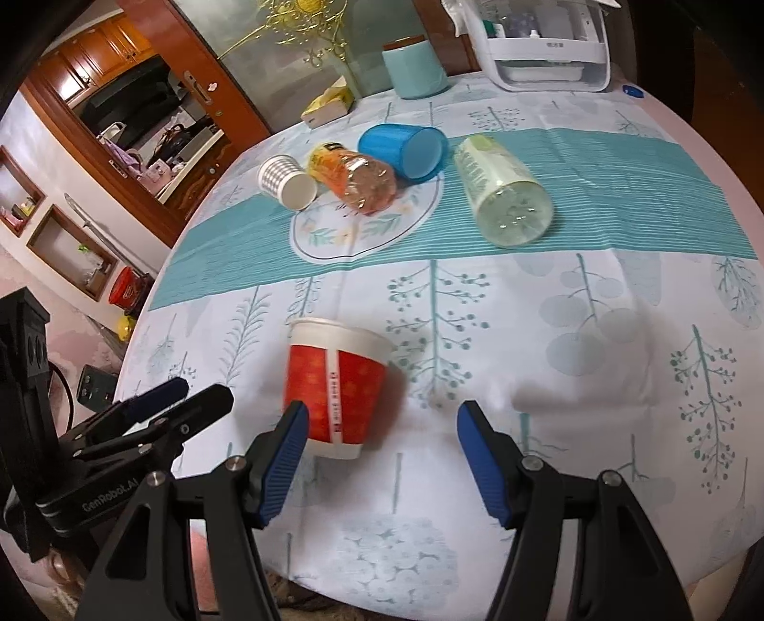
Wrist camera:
If the camera were focused on the blue plastic cup at column 418, row 152, would switching to the red paper cup at column 335, row 369 mean focusing farther away?
(A) no (B) yes
A
A caption banner slides in from one edge of the photo. From which edge, bottom or top, must it come to cover the red paper cup at column 335, row 369 before the orange bottle at column 362, row 179?
(A) bottom (B) top
A
